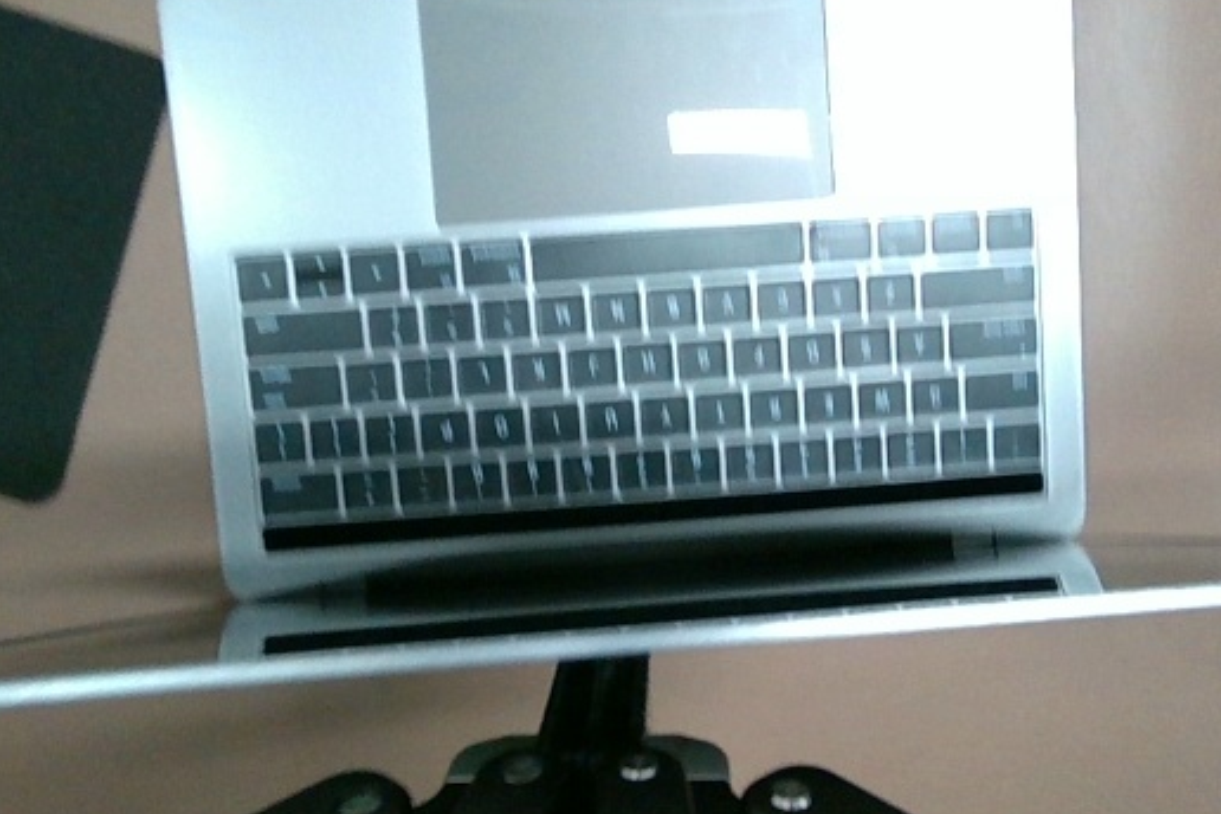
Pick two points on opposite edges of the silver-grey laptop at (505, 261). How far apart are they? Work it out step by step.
Real size ≈ 30.3 cm
Edges: (193, 285), (1075, 219)
Size in the image = √((1075 − 193)² + (285 − 219)²) = 884 px
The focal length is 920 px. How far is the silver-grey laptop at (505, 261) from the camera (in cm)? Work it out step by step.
Depth = focal length × real size ÷ size in the image = 920 × 30.3 ÷ 884 = 31.5 cm
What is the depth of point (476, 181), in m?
0.31
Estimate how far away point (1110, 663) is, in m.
0.34
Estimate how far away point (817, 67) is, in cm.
31.0
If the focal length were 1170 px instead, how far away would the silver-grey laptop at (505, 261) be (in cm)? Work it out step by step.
Depth = focal length × real size ÷ size in the image = 1170 × 30.3 ÷ 884 = 40.1 cm
